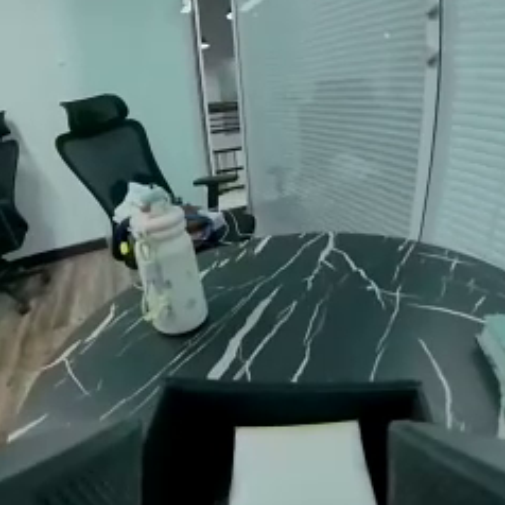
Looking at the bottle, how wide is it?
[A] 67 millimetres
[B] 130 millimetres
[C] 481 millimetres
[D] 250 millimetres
[A]
